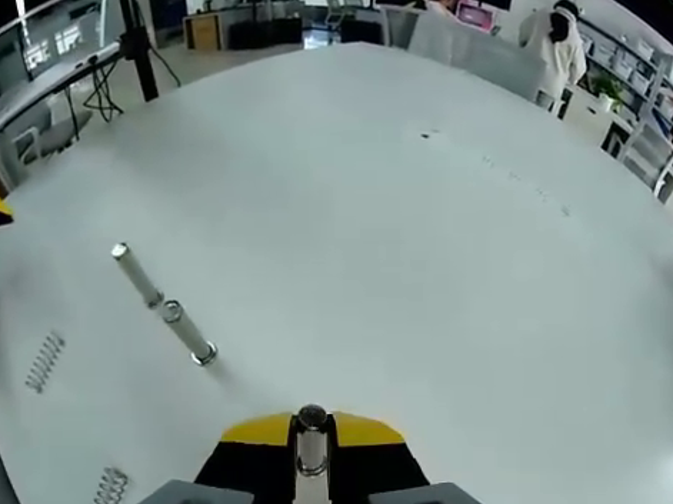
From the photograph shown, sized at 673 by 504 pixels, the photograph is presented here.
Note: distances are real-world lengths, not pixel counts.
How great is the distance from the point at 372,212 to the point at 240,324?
0.150 metres

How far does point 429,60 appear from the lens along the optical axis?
2.697ft

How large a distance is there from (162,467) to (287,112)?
440 mm

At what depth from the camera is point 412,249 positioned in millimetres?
241

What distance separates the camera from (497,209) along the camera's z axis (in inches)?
11.57

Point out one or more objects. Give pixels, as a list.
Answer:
- pin (312, 439)

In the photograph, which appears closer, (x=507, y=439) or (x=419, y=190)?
(x=507, y=439)

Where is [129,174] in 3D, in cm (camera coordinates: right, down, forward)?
(-24.6, -10.1, 29.6)

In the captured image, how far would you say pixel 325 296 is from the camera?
20.5cm

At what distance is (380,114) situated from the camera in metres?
0.422

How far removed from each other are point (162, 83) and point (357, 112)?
310.4 cm

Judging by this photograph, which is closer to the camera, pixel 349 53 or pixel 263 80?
pixel 263 80

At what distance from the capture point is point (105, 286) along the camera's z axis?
192 mm

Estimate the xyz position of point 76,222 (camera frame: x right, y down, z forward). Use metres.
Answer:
(-0.282, -0.043, 0.241)

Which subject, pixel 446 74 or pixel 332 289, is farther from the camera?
pixel 446 74

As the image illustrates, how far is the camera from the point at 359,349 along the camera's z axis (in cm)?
18.1

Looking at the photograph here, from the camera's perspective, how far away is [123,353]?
15.9 cm

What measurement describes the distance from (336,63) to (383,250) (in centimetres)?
61.5
